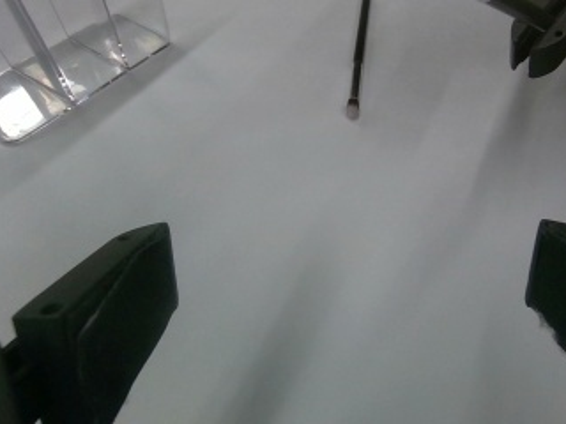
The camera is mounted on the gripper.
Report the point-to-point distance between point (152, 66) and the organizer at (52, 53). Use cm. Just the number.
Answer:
6.5
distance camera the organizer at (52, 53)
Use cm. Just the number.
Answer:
21.1
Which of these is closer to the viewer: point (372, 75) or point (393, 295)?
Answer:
point (393, 295)
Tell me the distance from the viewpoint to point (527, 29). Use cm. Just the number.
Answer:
16.9
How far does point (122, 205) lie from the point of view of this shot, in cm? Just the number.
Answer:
20.4
